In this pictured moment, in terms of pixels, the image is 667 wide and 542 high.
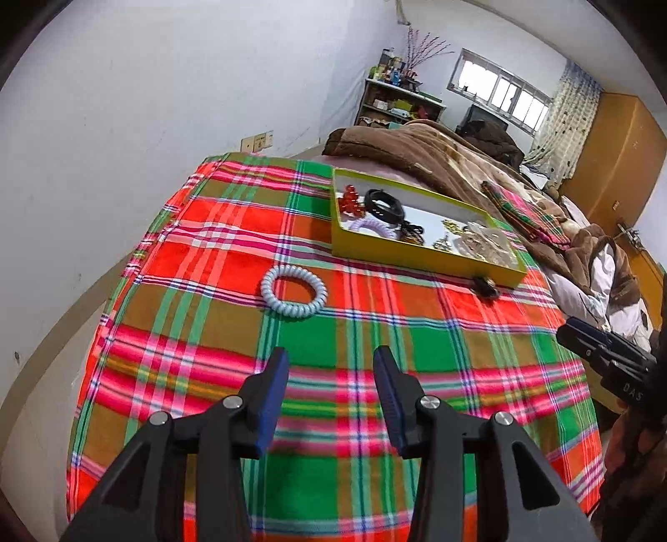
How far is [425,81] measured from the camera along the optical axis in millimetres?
1768

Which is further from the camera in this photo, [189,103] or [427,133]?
[427,133]

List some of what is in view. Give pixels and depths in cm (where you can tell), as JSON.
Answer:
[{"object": "plaid cloth", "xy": [334, 334], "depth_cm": 19.3}, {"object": "pale coil hair tie", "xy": [294, 291]}]

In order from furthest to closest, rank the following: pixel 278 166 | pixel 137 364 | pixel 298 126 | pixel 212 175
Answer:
1. pixel 298 126
2. pixel 278 166
3. pixel 212 175
4. pixel 137 364

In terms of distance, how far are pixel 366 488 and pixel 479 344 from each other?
0.169m

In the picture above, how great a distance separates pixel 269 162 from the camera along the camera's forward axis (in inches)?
14.33

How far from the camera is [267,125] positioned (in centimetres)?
104.6

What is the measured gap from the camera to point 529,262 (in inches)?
14.21

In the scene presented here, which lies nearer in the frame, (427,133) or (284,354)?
(284,354)

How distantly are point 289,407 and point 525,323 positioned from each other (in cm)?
29.2

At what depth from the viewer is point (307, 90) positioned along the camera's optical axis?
1130 mm

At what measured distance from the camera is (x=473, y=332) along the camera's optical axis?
223 millimetres

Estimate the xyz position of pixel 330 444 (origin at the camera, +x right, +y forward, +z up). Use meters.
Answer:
(0.001, 0.137, -0.098)

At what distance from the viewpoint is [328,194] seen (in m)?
0.338

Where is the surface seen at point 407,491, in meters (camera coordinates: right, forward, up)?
(0.050, 0.120, -0.132)

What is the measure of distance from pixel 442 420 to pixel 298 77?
1.473 metres

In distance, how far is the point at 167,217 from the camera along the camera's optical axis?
0.235 m

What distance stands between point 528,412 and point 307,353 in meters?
0.224
